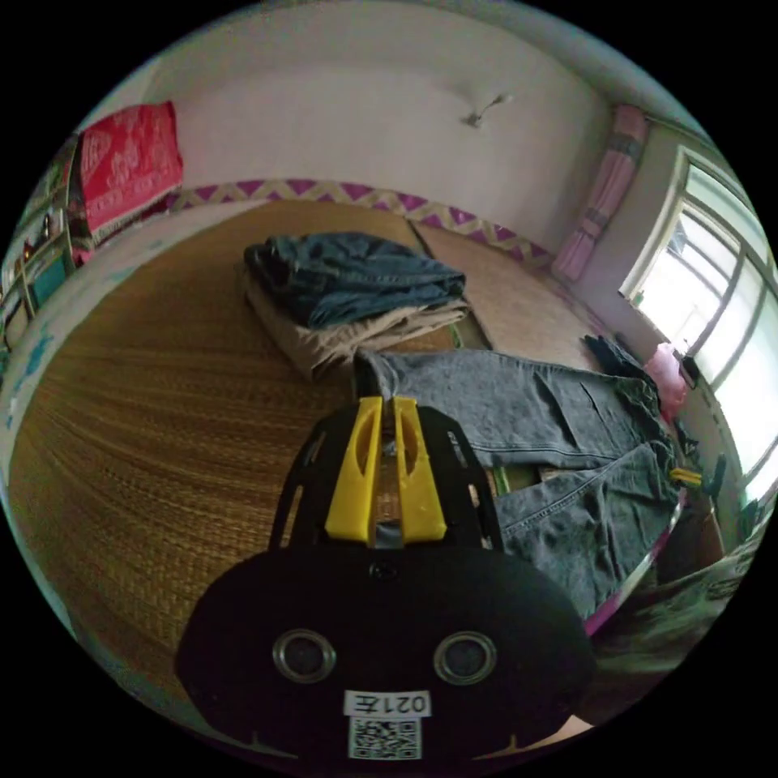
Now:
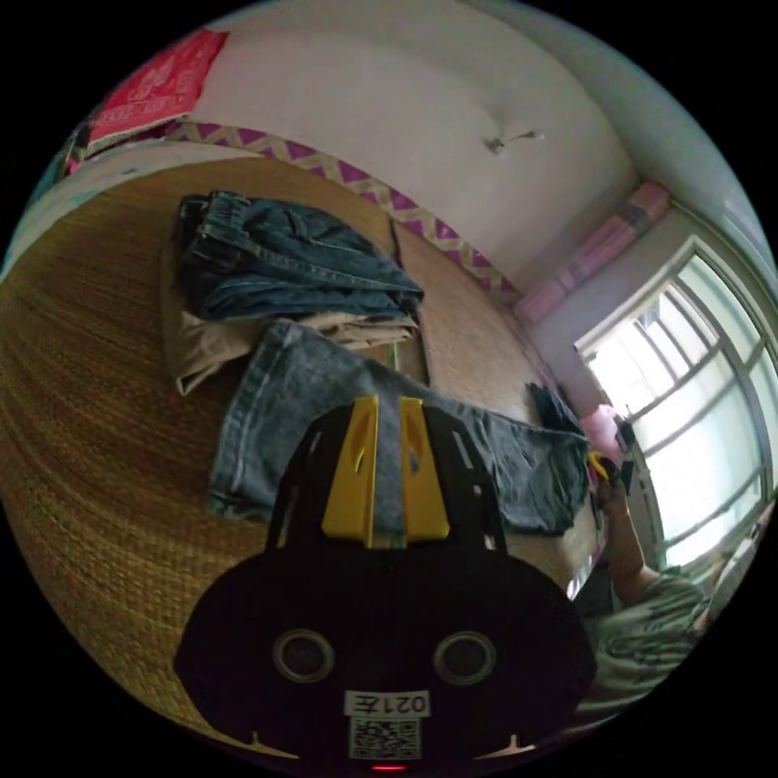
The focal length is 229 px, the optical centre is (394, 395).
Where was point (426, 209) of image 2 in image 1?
[437, 201]
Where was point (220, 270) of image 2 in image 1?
[314, 292]
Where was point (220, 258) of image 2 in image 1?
[312, 283]
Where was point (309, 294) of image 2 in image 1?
[380, 297]
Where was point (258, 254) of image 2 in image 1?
[338, 275]
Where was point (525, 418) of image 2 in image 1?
[587, 368]
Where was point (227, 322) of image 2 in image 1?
[330, 328]
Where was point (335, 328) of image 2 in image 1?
[405, 319]
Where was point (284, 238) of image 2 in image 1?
[348, 260]
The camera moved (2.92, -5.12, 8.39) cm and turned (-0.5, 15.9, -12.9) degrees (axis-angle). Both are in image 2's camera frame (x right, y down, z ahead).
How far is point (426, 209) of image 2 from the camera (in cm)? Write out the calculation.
Same point in image 1: (437, 201)
Lens distortion: too large to triangulate
Depth by eye ≈ 149.9 cm
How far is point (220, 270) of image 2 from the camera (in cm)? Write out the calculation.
Same point in image 1: (314, 292)
Lens distortion: too large to triangulate
Depth by eye ≈ 18.7 cm
